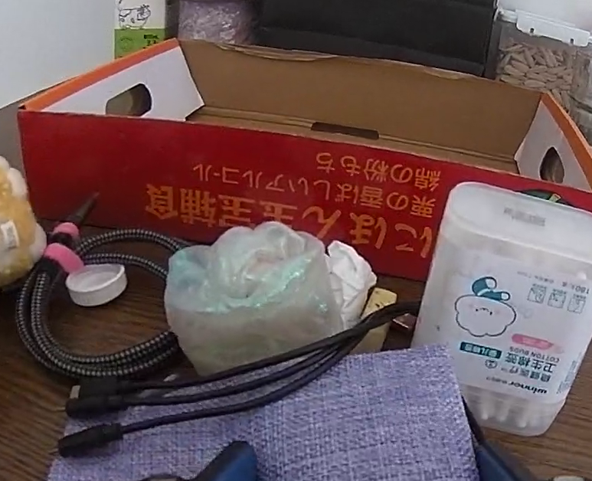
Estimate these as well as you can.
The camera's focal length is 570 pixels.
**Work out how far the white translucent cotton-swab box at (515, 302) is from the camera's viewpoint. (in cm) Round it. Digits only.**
18

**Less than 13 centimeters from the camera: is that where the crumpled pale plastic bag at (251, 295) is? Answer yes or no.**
no

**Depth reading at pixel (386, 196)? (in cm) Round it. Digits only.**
27

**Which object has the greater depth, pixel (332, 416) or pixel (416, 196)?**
pixel (416, 196)

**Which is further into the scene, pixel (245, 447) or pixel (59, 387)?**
pixel (59, 387)

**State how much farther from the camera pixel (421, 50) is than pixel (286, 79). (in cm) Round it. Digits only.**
9

